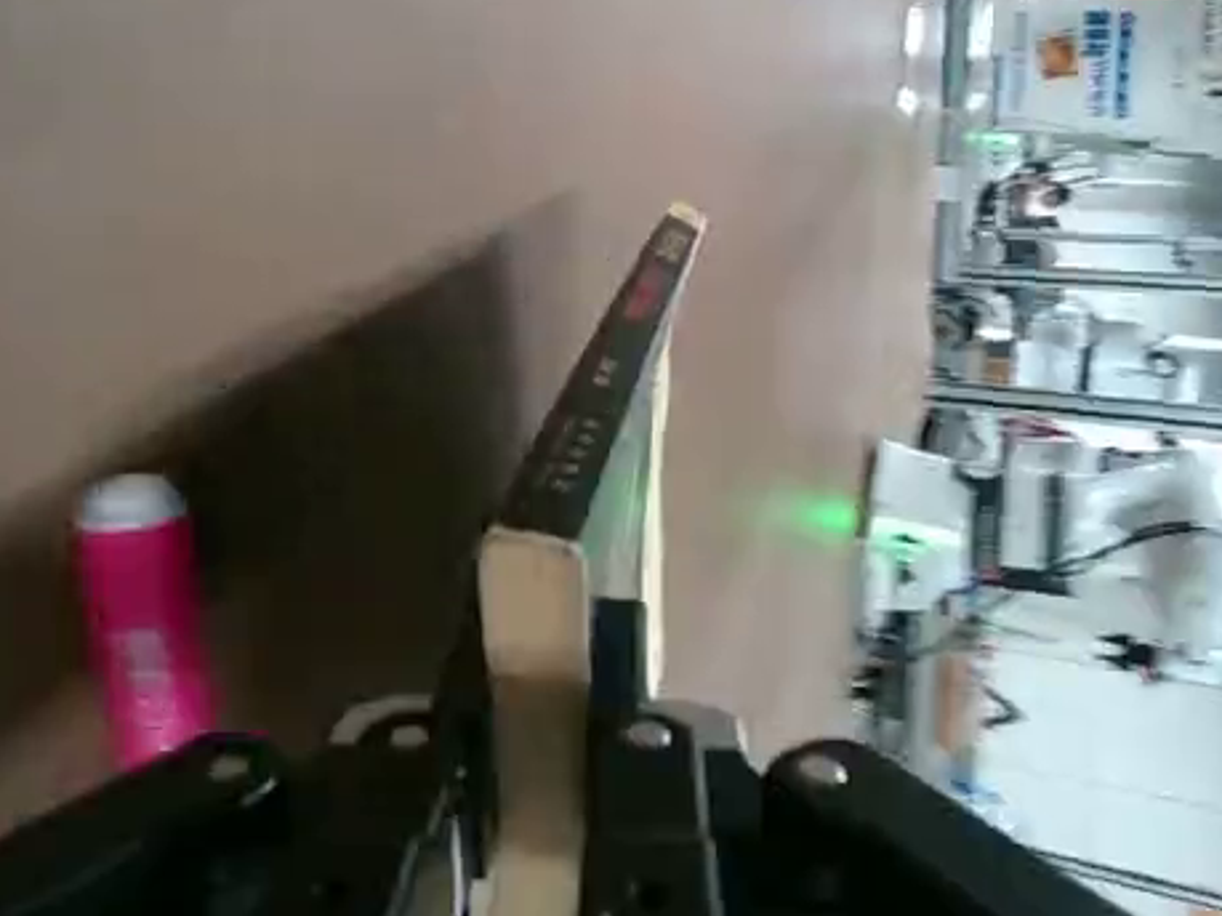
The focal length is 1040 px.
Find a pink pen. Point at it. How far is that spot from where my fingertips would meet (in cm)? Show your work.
Where the fingertips would meet: pixel (559, 653), depth ≈ 15.6 cm
Pink pen: pixel (134, 523), depth ≈ 17.6 cm
Ahead = object depth - fingertip depth = 17.6 - 15.6 = 2.0 cm
Right of the fingertips ≈ -7.4 cm
Down from the fingertips ≈ -1.6 cm
Straight-line distance = sqrt(ahead^2 + right^2 + down^2) = sqrt(2.0^2 + (-7.4)^2 + (-1.6)^2) = 7.8 cm
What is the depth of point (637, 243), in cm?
42.0
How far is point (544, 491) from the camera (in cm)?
13.0
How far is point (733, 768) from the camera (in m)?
0.111
